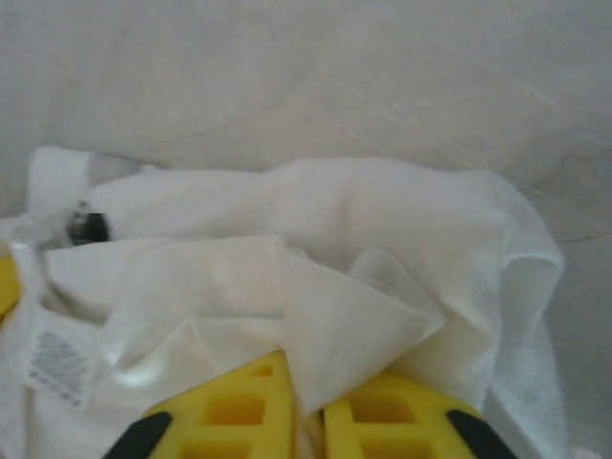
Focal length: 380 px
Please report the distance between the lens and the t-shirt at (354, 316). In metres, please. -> 0.074 metres.
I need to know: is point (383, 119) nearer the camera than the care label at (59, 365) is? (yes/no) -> Yes.
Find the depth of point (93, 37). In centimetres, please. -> 18.3 centimetres.
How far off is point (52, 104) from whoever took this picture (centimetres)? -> 21.5 centimetres.
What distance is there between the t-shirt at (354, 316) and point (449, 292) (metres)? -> 0.022 metres.
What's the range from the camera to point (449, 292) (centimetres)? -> 7.9 centimetres.
